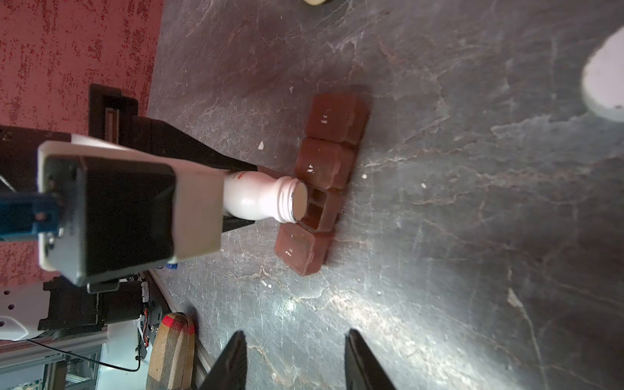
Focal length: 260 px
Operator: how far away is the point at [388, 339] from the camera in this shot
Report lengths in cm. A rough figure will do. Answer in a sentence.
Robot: The point at [388, 339] has a depth from the camera of 15 cm.
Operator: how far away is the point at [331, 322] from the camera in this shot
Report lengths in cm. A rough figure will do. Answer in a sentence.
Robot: The point at [331, 322] has a depth from the camera of 18 cm.
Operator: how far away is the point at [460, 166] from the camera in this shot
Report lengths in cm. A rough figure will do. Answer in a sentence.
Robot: The point at [460, 166] has a depth from the camera of 14 cm.
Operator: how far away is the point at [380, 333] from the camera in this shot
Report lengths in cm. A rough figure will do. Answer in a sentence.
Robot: The point at [380, 333] has a depth from the camera of 16 cm.
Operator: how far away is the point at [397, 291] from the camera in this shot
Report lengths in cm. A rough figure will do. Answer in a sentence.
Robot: The point at [397, 291] has a depth from the camera of 15 cm.
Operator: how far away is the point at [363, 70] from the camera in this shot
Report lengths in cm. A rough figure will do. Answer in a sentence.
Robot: The point at [363, 70] has a depth from the camera of 19 cm.
